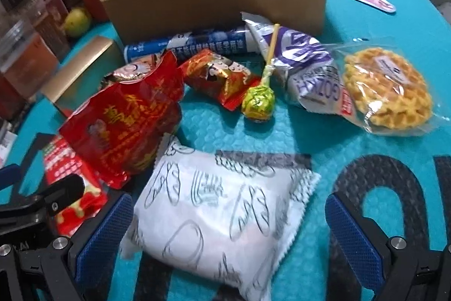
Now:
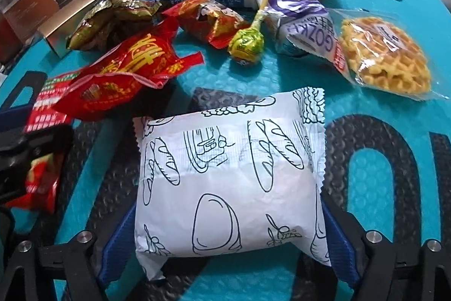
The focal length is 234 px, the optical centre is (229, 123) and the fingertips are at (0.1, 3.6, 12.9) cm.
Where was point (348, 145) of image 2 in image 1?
[361, 187]
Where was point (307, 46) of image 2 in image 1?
[317, 102]
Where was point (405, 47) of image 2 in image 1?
[406, 79]
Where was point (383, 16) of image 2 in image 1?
[382, 44]
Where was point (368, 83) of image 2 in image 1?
[375, 123]
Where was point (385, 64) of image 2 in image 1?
[390, 103]
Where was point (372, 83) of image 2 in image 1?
[378, 123]
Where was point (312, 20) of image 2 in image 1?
[319, 72]
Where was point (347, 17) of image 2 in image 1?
[348, 55]
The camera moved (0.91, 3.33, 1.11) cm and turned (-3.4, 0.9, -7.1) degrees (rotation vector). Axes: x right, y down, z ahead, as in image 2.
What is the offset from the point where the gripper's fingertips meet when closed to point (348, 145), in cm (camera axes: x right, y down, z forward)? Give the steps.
In image 1: (361, 187)
Lens distortion: too large to triangulate
Depth by eye ≈ 13.2 cm
Right of the camera ≈ 7.4 cm
Down from the camera ≈ 1.4 cm
Offset = (right, down, depth) − fingertips = (7.4, 1.4, 13.2) − (0.1, 3.6, 12.9) = (7.3, -2.2, 0.3) cm
Between the fingers? no
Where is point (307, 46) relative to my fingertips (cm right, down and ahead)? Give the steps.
In image 1: (317, 102)
Lens distortion: too large to triangulate
Depth by eye ≈ 13.6 cm
Right of the camera ≈ 4.9 cm
Down from the camera ≈ -4.9 cm
Offset = (right, down, depth) − fingertips = (4.9, -4.9, 13.6) − (0.1, 3.6, 12.9) = (4.8, -8.5, 0.7) cm
Between the fingers? no
